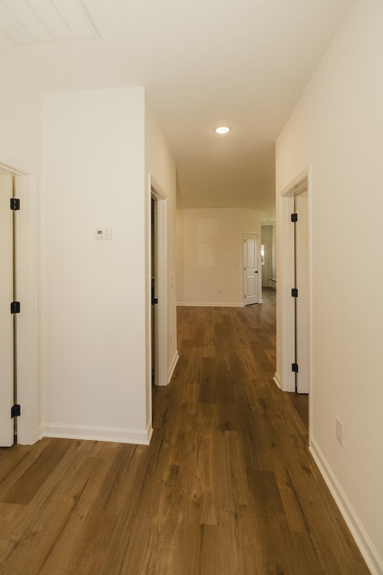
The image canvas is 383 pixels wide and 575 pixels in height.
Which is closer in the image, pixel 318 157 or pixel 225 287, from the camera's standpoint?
pixel 318 157

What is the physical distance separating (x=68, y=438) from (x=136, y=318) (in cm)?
111

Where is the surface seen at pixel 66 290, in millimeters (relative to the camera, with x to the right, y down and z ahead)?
(-986, 26, 2168)

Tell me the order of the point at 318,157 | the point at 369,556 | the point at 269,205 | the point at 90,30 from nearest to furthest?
the point at 369,556
the point at 90,30
the point at 318,157
the point at 269,205

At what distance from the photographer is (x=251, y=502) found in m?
1.57

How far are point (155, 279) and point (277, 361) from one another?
5.50 ft

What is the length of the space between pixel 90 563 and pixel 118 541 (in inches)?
5.7

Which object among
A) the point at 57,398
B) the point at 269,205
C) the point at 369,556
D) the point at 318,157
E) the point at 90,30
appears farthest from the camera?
the point at 269,205

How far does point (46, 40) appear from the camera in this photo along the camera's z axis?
1.63 metres

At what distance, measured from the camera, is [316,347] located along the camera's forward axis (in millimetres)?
1935

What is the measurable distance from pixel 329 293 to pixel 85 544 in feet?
6.16

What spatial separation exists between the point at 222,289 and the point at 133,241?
5.85 m

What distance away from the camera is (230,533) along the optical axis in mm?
1391

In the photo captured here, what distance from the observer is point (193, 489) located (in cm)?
167

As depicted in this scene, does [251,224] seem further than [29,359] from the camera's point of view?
Yes

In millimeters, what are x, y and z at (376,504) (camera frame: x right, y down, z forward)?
(820, 961, 1215)

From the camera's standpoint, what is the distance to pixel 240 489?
5.47ft

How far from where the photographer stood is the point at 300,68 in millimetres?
1878

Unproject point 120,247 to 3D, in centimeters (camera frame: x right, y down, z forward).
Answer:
(-54, -31, 210)

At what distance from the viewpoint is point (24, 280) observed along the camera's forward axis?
208 centimetres

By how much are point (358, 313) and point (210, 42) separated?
1777 millimetres

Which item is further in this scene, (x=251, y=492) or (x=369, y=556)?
(x=251, y=492)

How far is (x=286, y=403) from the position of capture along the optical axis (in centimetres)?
268
